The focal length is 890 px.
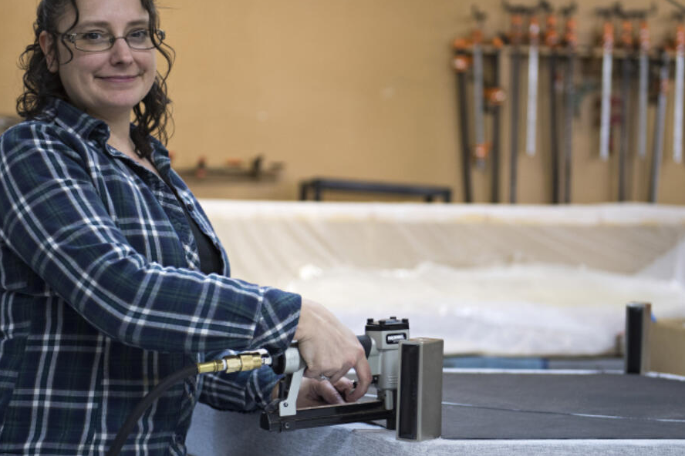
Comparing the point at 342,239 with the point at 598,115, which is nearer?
the point at 342,239

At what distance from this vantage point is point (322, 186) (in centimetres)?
454

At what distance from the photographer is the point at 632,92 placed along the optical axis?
5.02 m

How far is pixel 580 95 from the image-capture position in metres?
4.86

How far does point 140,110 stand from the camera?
4.56 feet

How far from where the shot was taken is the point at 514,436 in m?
1.20

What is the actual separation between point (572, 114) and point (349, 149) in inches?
49.2

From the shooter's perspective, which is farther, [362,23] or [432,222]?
[362,23]

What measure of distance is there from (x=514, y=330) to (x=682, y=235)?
3.10ft

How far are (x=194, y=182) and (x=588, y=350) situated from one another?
2352 millimetres

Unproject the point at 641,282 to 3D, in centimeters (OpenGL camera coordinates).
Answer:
(113, -21, -338)

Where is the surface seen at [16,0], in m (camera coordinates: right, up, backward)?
(-1.62, 1.14, -4.38)

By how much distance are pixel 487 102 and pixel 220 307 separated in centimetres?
406

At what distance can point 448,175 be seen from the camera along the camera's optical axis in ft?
16.1

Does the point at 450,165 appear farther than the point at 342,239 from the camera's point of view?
Yes

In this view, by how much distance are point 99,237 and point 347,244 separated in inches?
91.8

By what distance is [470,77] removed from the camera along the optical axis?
16.2 feet

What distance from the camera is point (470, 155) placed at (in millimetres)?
4898

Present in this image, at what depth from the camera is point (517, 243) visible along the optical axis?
352 cm

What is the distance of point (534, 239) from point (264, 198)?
1.66 m

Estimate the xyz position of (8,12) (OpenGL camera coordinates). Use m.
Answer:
(-1.66, 1.07, -4.38)
